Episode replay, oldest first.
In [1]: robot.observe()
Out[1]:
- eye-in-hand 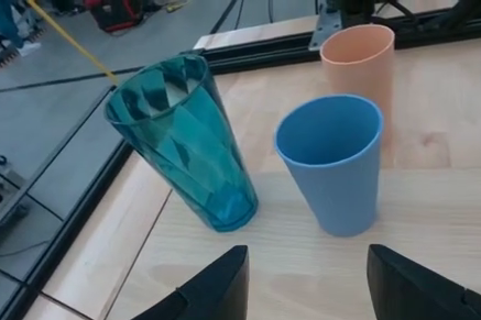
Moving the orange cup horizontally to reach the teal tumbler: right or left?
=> Left.
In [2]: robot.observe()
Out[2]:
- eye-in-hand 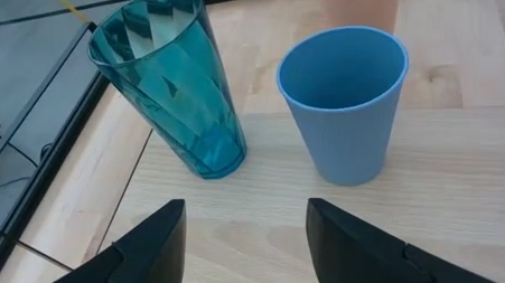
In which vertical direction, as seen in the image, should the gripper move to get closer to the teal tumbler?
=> Up.
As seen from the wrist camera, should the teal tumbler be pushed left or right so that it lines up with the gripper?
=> Right.
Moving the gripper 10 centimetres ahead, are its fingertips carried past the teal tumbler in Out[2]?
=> No.
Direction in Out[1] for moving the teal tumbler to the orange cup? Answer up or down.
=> Up.
